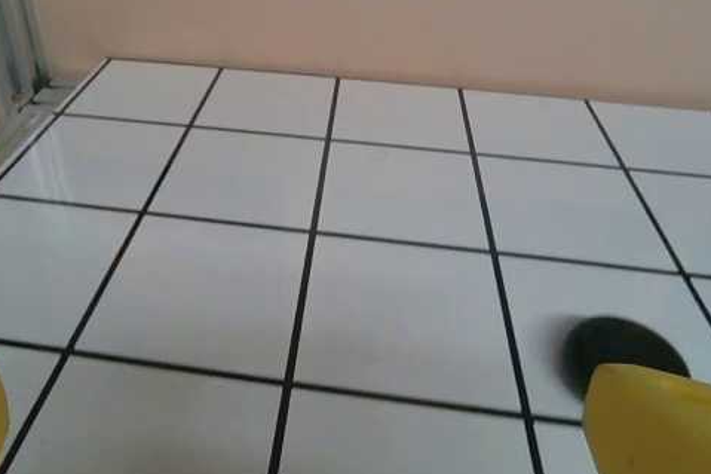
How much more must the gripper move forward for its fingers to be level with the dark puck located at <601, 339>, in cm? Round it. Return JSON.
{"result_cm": 13}
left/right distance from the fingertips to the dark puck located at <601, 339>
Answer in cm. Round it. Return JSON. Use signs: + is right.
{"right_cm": 14}
